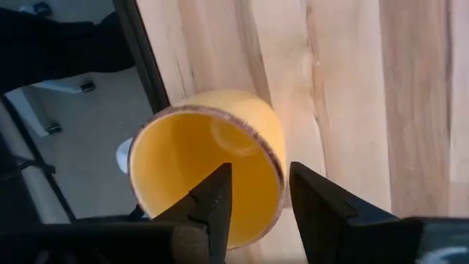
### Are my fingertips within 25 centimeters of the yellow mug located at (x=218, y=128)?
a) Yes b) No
a)

